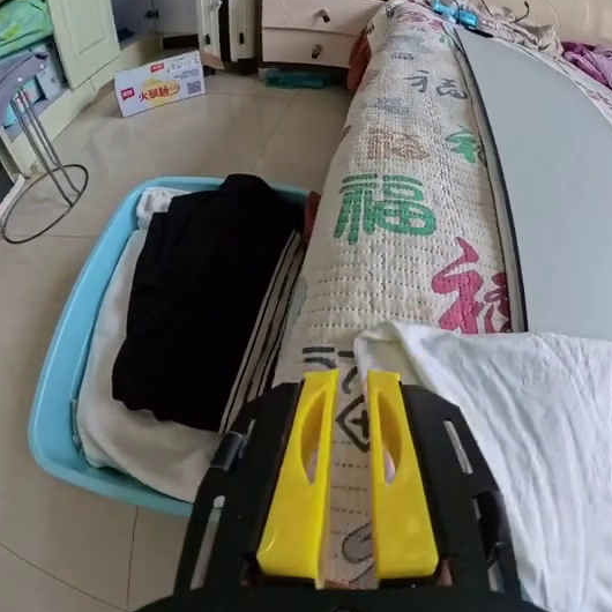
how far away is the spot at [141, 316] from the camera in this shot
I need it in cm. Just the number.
45.6

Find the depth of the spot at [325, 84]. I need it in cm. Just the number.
139.8

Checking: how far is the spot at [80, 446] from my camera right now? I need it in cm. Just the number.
44.4

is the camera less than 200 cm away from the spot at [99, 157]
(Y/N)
Y

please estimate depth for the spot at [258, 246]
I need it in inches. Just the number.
20.5

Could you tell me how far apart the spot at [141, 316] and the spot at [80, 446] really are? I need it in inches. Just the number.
9.9

